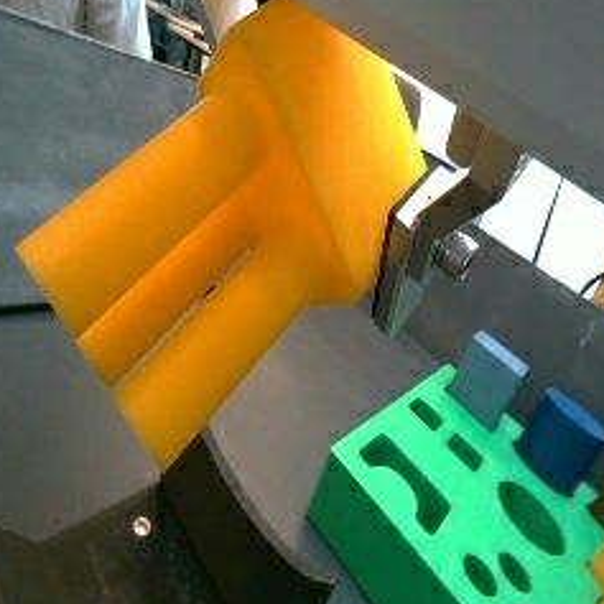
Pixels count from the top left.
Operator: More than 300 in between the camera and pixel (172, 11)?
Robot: no
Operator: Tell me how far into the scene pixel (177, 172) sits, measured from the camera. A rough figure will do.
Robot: 4 in
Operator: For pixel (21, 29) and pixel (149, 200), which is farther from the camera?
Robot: pixel (21, 29)
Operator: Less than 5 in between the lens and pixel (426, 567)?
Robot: no
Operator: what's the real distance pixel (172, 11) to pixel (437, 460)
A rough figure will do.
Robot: 143 in
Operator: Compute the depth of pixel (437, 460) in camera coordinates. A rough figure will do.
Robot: 12 in
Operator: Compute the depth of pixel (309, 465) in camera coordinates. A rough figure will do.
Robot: 13 in
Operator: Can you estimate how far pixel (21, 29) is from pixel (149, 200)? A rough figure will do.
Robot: 15 in
